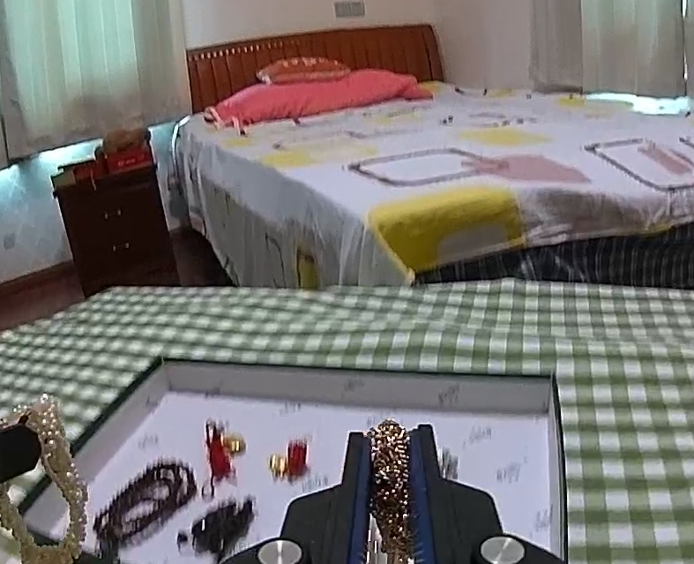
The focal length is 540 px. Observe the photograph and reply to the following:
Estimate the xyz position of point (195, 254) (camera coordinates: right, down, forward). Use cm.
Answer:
(-71.5, -13.3, 248.3)

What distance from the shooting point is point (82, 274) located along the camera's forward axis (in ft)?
7.145

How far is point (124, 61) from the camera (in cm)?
224.1

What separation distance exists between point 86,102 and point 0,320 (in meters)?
1.065

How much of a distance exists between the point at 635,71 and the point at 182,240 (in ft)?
6.864

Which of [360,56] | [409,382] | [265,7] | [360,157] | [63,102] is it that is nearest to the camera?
[409,382]

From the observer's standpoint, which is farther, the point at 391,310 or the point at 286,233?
the point at 286,233

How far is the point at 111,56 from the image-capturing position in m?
2.210

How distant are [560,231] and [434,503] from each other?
2.397 feet

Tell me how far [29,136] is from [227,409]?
228.5cm

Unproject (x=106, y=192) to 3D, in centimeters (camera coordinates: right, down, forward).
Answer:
(-101.9, -38.4, 210.8)

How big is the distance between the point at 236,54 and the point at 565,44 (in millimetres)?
1534

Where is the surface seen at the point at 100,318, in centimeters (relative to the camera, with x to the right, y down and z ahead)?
(-31.7, 4.2, 64.4)

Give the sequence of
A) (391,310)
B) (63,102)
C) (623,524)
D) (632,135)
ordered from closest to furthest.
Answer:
(623,524), (391,310), (632,135), (63,102)

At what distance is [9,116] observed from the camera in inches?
79.60

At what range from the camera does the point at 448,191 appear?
730mm

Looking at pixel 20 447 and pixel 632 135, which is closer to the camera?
pixel 20 447

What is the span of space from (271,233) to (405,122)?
737 millimetres

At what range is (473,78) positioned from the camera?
267.4 cm

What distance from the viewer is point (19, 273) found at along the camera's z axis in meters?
2.367

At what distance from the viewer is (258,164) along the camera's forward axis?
112.6 cm

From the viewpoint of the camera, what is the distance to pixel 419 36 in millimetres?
2827

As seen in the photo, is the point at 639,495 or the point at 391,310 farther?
the point at 391,310
